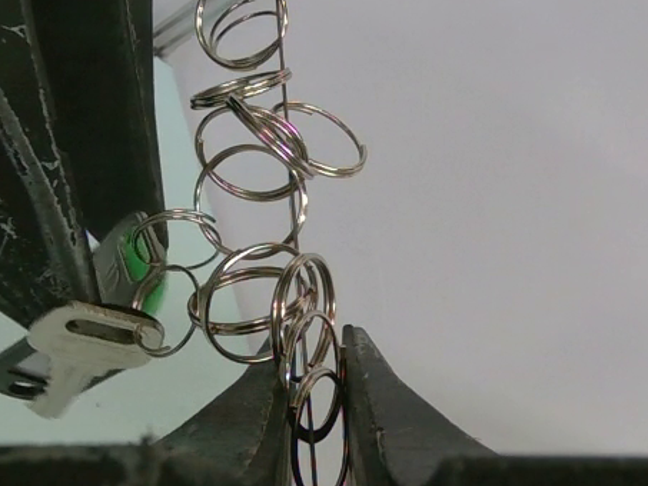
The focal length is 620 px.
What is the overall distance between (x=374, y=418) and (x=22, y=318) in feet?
0.272

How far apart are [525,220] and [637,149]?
0.132 m

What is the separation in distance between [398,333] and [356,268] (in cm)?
9.5

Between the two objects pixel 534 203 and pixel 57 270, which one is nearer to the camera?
pixel 57 270

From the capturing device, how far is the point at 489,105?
27.84 inches

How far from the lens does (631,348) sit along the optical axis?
0.610 meters

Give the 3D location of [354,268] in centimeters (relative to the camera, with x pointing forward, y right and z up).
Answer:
(74.8, 3.6, -3.1)

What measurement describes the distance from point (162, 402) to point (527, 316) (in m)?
0.389

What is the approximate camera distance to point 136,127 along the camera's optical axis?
144mm

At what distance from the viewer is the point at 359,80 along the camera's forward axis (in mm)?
782

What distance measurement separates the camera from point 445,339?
0.689 meters

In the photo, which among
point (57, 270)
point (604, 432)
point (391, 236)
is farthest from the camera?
point (391, 236)

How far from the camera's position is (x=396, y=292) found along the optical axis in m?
0.721

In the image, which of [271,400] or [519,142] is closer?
[271,400]

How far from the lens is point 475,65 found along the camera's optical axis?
2.367 feet

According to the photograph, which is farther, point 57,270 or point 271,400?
point 57,270

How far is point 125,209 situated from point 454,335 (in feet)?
1.902

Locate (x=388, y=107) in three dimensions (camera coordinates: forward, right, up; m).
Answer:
(0.760, 0.078, 0.165)

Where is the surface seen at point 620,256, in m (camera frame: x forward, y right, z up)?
(0.628, 0.303, -0.014)

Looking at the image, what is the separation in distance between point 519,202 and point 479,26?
0.216 meters

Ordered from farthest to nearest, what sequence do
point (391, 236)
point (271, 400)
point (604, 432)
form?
point (391, 236)
point (604, 432)
point (271, 400)

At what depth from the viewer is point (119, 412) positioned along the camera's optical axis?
1.791 feet

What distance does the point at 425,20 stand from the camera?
0.756 m
